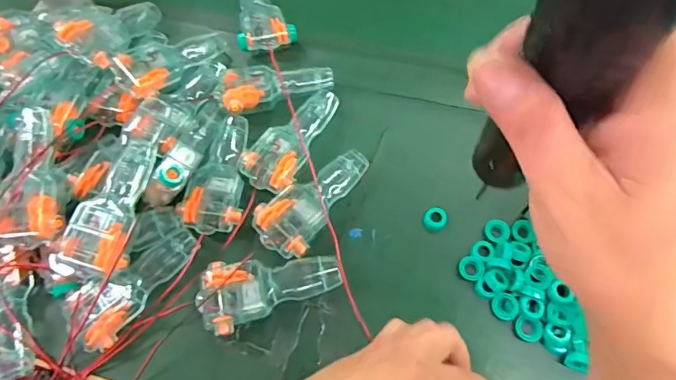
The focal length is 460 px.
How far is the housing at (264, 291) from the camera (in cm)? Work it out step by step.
Opposite edges: (201, 316), (334, 257)
Physical span ≈ 13.0 cm
Apparent span = √((334 - 201)² + (316 - 257)²) = 145 px
Depth = focal length · physical span / apparent span = 460 · 13.0 / 145 = 41.2 cm
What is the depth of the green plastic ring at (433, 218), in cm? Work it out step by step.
Opposite edges: (422, 219), (447, 219)
Physical span ≈ 2.5 cm
Apparent span = 447 - 422 = 25 px
Depth = focal length · physical span / apparent span = 460 · 2.5 / 25 = 46.0 cm
